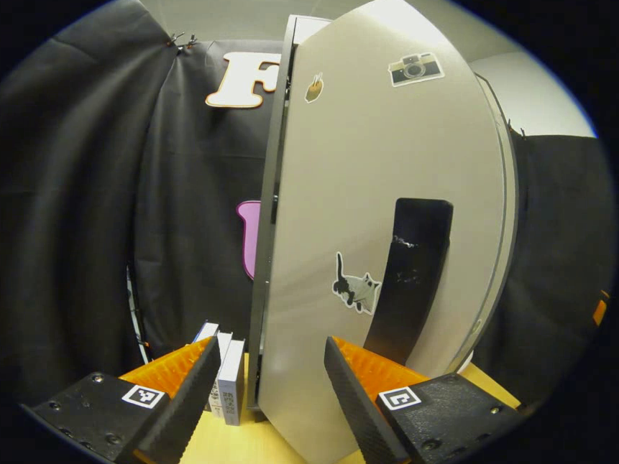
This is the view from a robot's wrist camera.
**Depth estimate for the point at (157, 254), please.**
57.8cm

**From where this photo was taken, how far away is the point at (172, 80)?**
52.9cm

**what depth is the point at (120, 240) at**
48.0cm

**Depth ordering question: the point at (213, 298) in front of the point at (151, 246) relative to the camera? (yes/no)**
no

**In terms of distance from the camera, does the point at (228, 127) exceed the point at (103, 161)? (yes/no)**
yes

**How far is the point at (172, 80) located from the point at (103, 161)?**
43.9cm

